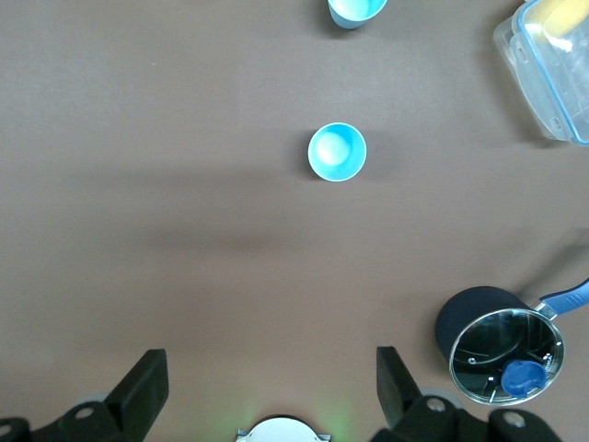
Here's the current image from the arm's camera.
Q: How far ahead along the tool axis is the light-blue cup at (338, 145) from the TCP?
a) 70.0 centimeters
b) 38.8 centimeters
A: b
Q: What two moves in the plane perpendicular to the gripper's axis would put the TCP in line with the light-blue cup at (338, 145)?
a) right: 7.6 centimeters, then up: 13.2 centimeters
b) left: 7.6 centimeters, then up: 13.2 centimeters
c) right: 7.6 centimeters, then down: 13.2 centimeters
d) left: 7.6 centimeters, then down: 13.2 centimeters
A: a
